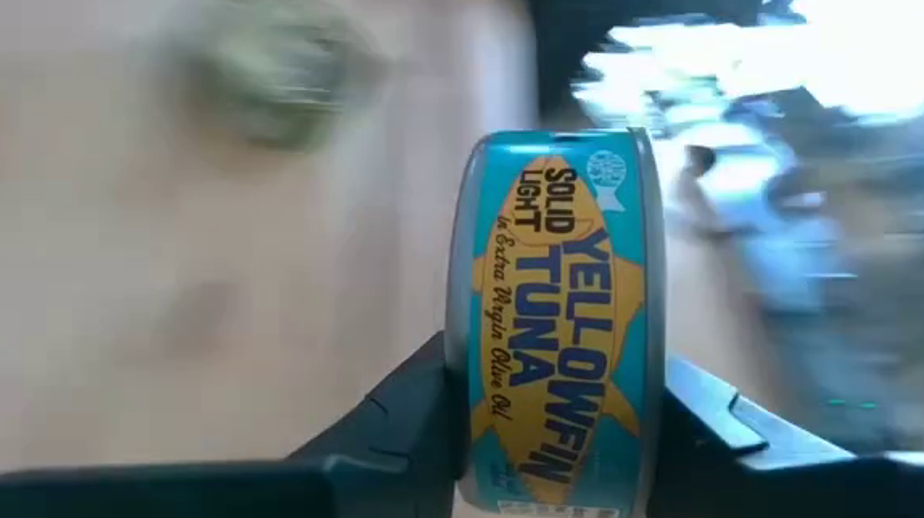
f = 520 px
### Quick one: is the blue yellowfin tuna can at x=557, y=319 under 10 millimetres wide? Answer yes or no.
No.

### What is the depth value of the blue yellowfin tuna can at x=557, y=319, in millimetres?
77 millimetres.

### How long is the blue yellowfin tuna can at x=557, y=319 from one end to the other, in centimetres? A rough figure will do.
6 centimetres.

